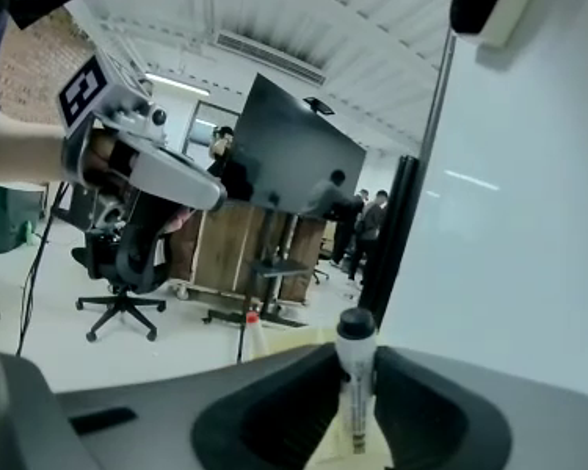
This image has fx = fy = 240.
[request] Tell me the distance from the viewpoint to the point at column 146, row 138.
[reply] It's roughly 218 millimeters from the lens.
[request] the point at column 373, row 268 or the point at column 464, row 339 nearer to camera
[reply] Should be the point at column 464, row 339.
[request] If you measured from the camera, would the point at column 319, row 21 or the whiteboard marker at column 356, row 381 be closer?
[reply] The whiteboard marker at column 356, row 381 is nearer the lens.
